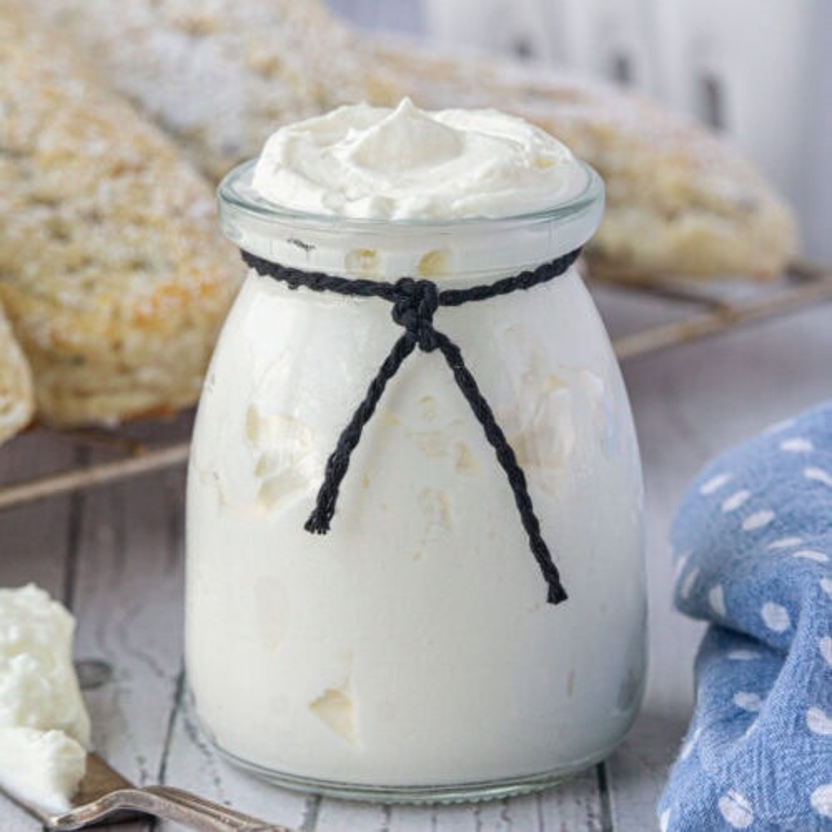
Query: Estimate the camera's range to the whipped cream swirl at (x=416, y=165). A rough figure will do.
Result: around 37 centimetres
Query: For this image, is the camera closer to the glass jar at (x=411, y=520) or not, when compared with the spot at pixel (x=74, y=361)? Answer yes or no.
Result: yes
Query: Is the spot at pixel (x=448, y=574) less than 26 centimetres from the camera? Answer yes or no.
Result: no
Query: How far is the spot at pixel (x=208, y=2) from me, looking through this camera? A rough figure will do.
Result: around 54 centimetres
